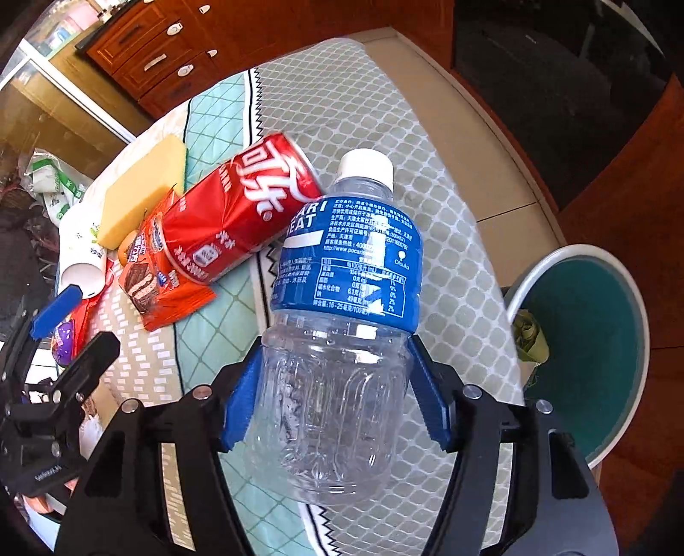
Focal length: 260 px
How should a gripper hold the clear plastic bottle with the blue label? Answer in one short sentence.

Grip it gently around the sides so the thin plastic doesn't crumple.

Is it the case that the spot at (x=140, y=147) is closer to the camera than the spot at (x=505, y=214)? Return a boolean.

True

Out of the spot at (x=223, y=247) and the spot at (x=369, y=470), which one is the farther away?

The spot at (x=223, y=247)

Estimate the camera's range to the Pocari Sweat bottle at (x=342, y=300). (in mm)

Roughly 85 mm

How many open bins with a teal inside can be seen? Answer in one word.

One

Range to the spot at (x=315, y=240)? (in mm)

Roughly 94 mm

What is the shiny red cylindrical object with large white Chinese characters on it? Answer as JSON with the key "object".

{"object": "drink can"}

